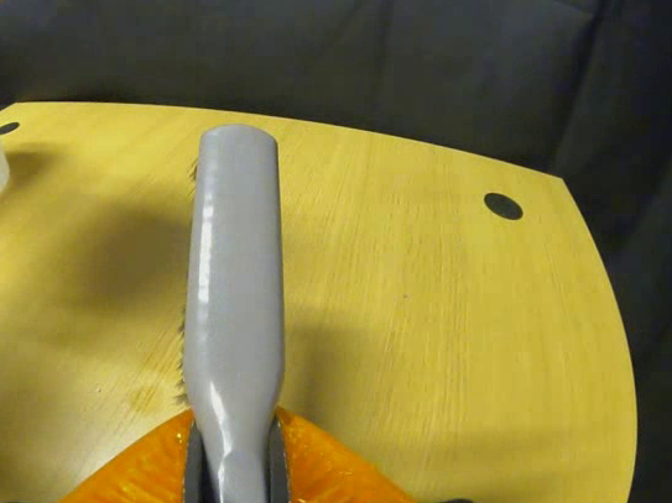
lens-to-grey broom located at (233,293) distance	0.13 m.
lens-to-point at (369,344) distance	0.28 m.
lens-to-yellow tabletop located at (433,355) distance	0.28 m.
